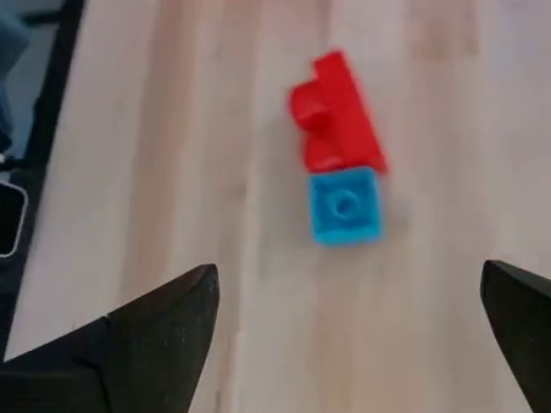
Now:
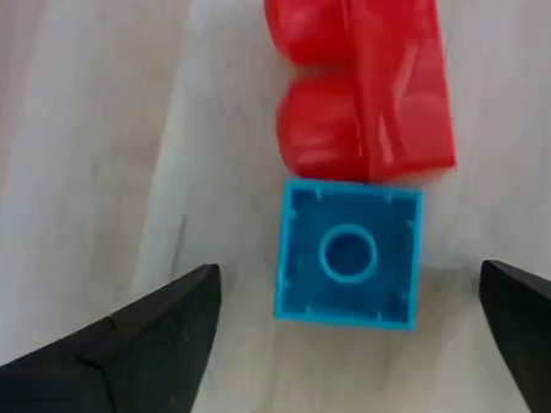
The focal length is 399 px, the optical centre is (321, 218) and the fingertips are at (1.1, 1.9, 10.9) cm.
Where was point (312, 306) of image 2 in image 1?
[331, 229]
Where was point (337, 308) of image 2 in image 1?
[343, 228]
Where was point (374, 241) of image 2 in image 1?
[355, 195]
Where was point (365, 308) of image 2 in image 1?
[357, 227]
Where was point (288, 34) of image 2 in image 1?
[300, 115]
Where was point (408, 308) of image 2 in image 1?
[377, 223]
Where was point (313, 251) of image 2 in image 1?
[329, 207]
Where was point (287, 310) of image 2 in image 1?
[320, 232]
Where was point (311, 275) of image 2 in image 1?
[329, 217]
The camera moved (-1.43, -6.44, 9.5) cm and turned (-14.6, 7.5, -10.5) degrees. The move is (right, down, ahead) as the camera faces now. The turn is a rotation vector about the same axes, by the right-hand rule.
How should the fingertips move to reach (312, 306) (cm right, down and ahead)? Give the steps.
Match in image 1: (331, 229)
Lens distortion: small
Without the rotation = (331, 229) rotated by (14.6, -7.5, 10.5) degrees = (286, 123)
Shift in y = 123 - 306 = -183 px
Pixels from centre = 123 - 218 = -95 px
Depth = (focal length · move down - pixels from centre · move ahead) / shift = (399 · (-6.44) - (-95) · 9.5) / (-183) = (-2569.56 - (-902.5)) / (-183) = -1667.06 / (-183) = 9.1 cm
Right of the camera = (x - centre x) · depth / focal length = (312 - 321) · 9.1 / 399 = -0.2 cm
Down from the camera = (y - centre y) · depth / focal length = (306 - 218) · 9.1 / 399 = 2.0 cm
From the fingertips = (right, down, depth) - fingertips = (-0.2, 2.0, 9.1) - (1.1, 1.9, 10.9) = (-1.3, 0.1, -1.8) cm
Between the fingers? yes
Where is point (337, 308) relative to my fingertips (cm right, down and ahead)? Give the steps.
Match in image 1: (343, 228)
Lens distortion: small
Without the rotation = (343, 228) rotated by (14.6, -7.5, 10.5) degrees = (298, 124)
Shift in y = 124 - 308 = -184 px
Pixels from centre = 124 - 218 = -94 px
Depth = (focal length · move down - pixels from centre · move ahead) / shift = (399 · (-6.44) - (-94) · 9.5) / (-184) = (-2569.56 - (-893)) / (-184) = -1676.56 / (-184) = 9.1 cm
Right of the camera = (x - centre x) · depth / focal length = (337 - 321) · 9.1 / 399 = 0.4 cm
Down from the camera = (y - centre y) · depth / focal length = (308 - 218) · 9.1 / 399 = 2.1 cm
From the fingertips = (right, down, depth) - fingertips = (0.4, 2.1, 9.1) - (1.1, 1.9, 10.9) = (-0.7, 0.2, -1.8) cm
Between the fingers? yes
